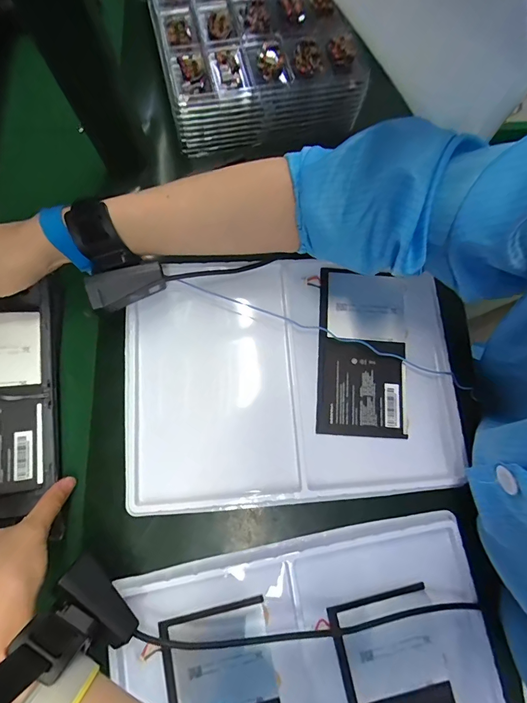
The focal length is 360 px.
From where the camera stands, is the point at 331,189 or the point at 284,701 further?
the point at 284,701

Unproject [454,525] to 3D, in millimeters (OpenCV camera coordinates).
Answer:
(176, 160, 330)

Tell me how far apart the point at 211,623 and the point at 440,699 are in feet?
0.682

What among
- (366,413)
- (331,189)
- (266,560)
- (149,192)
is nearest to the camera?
(331,189)

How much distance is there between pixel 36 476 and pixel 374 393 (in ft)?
1.081

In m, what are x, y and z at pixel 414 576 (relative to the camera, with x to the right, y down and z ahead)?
(0.140, 0.209, 0.332)

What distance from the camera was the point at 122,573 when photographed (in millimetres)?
316

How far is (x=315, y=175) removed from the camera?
26.3cm

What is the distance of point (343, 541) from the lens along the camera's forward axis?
12.84 inches

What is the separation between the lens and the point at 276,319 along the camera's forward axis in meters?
0.358

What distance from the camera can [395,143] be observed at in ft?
0.784

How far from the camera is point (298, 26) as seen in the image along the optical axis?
37.2 centimetres

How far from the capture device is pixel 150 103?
0.411 metres

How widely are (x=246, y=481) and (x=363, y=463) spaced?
0.373ft

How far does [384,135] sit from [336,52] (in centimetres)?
19.0

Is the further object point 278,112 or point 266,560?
point 278,112

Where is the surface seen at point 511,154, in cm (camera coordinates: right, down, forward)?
(15.3, -12.1, 22.1)

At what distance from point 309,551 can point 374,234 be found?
276 mm

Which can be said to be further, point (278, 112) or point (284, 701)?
point (278, 112)

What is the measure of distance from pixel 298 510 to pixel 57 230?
0.323m

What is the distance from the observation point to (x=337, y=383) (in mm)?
362

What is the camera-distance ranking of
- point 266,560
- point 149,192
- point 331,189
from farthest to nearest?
1. point 266,560
2. point 149,192
3. point 331,189

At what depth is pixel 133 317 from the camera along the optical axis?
0.352m
